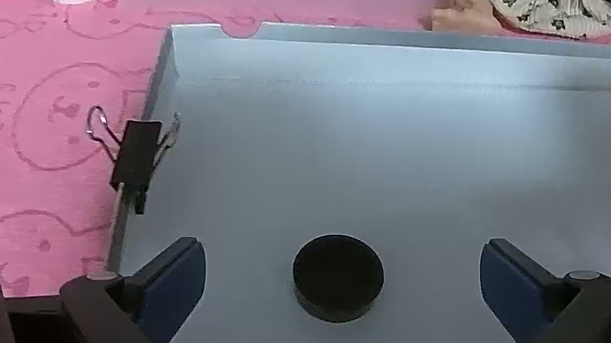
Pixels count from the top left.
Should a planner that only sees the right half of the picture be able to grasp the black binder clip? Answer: No
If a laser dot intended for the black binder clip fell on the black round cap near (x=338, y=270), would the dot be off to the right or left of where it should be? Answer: Right
